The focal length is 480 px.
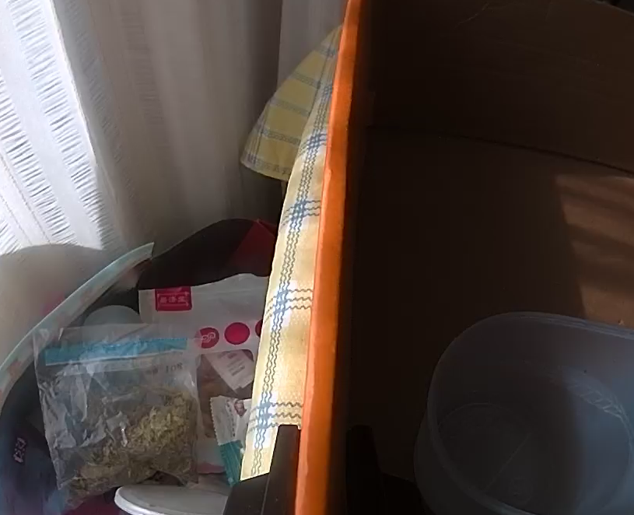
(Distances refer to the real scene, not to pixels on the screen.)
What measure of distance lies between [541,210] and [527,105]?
0.057 m

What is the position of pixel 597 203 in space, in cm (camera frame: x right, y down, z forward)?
(13.7, -3.2, 20.8)

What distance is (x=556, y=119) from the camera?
217 mm

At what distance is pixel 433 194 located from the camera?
20.5cm

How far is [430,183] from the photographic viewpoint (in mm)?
210

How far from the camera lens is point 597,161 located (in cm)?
22.8

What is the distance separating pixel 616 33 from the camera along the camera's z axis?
0.546ft

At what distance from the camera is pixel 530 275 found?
182 mm

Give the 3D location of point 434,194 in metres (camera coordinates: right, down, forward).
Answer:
(0.051, -0.028, 0.205)

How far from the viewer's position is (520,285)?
179 millimetres

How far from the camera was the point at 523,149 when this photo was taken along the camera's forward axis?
0.765 feet

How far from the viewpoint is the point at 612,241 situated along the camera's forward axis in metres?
0.193

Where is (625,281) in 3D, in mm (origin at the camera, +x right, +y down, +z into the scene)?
(137, 5, 182)
